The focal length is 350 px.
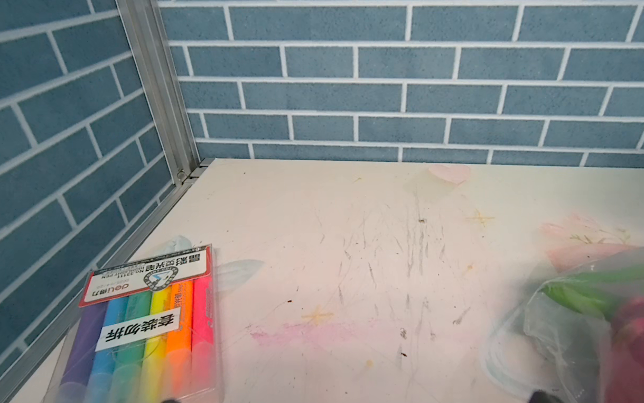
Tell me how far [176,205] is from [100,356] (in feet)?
0.600

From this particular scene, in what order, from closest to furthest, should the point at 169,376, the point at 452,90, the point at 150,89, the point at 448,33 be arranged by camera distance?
1. the point at 169,376
2. the point at 448,33
3. the point at 452,90
4. the point at 150,89

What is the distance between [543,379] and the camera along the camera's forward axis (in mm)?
210

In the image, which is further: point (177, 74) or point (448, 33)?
point (177, 74)

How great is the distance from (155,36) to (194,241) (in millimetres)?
229

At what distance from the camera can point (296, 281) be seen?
0.294 metres

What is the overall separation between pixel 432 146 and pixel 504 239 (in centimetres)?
16.9

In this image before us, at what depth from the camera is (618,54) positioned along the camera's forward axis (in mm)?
371

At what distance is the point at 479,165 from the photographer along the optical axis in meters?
0.428

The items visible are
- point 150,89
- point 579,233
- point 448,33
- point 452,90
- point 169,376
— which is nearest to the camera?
point 169,376

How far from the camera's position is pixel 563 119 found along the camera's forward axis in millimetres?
416

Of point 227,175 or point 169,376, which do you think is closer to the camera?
point 169,376

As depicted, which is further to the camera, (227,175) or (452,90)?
(227,175)

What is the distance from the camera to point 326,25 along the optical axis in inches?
15.46

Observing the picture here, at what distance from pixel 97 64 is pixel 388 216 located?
13.48 inches

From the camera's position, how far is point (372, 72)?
1.349ft

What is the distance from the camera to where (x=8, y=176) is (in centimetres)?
32.8

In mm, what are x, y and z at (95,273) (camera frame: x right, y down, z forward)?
(-187, 56, 320)

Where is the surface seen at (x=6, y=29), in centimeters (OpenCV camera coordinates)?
(-25.8, -13.4, 32.2)

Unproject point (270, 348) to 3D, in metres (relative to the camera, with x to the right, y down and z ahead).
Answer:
(-0.033, 0.093, 0.247)

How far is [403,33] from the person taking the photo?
1.266ft

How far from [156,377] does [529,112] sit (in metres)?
0.452

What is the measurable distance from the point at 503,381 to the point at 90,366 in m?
0.260
